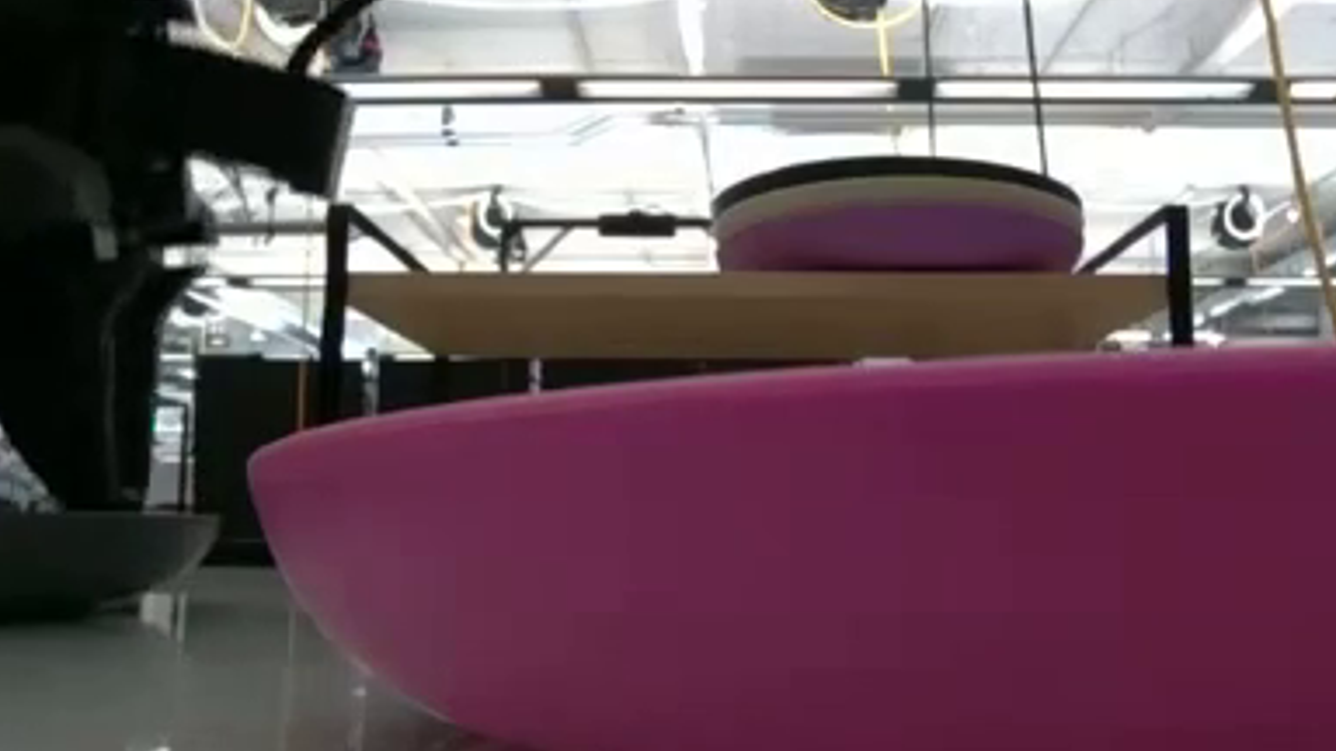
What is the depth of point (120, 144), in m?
0.302
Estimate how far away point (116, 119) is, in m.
0.302
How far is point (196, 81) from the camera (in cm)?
31.0
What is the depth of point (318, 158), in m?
0.322
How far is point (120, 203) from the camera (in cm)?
27.5
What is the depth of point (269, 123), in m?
0.316
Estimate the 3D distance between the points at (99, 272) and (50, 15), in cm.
7.3
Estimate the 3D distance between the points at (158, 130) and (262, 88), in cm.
3.0
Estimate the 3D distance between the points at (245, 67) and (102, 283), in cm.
7.1
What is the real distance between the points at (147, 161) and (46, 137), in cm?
7.7
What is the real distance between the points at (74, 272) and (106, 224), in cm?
2.8
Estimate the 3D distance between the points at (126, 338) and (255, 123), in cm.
9.1
